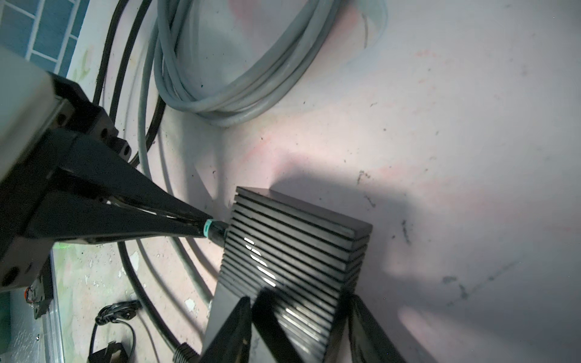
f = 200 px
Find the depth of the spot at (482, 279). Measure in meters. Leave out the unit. 0.077
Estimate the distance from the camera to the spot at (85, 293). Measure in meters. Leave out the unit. 0.278
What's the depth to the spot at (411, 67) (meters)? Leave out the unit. 0.094
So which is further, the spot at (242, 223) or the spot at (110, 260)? spot at (110, 260)
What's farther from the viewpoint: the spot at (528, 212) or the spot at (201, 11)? spot at (201, 11)
